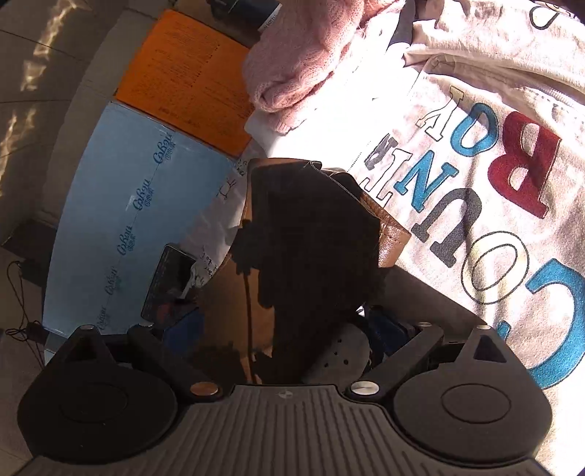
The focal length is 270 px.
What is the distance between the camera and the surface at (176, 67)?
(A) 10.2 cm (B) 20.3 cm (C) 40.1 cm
C
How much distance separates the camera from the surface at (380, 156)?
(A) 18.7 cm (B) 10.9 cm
A
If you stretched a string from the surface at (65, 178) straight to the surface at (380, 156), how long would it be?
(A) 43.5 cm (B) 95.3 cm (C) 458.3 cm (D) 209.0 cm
C
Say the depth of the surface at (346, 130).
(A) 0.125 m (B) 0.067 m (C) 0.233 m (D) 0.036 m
C
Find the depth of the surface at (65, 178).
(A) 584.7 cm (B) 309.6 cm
B
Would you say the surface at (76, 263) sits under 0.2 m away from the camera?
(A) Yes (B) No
B
